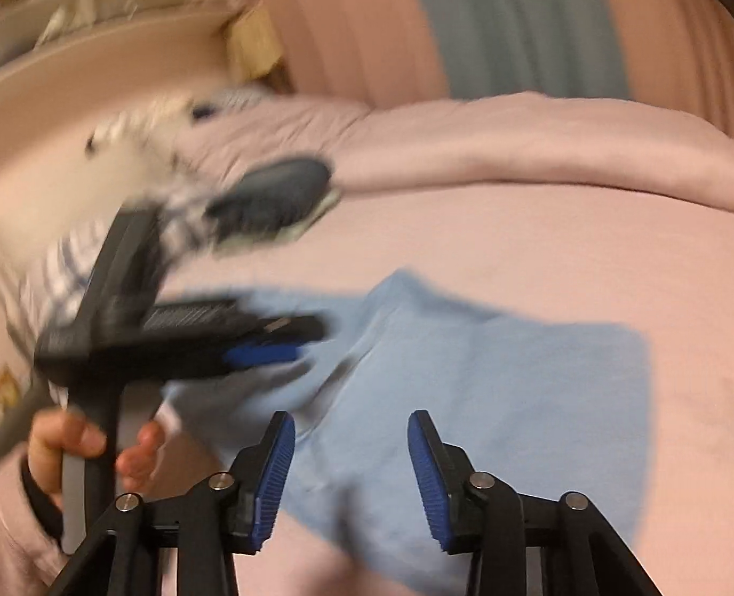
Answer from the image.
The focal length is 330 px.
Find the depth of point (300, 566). Around 128 millimeters.
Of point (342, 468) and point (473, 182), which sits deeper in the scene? Point (473, 182).
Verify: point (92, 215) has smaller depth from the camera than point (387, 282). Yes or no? No.
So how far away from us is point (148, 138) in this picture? Around 852 millimeters.
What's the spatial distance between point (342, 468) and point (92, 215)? Around 1002 millimeters.
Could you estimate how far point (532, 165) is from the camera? Around 508 millimeters.
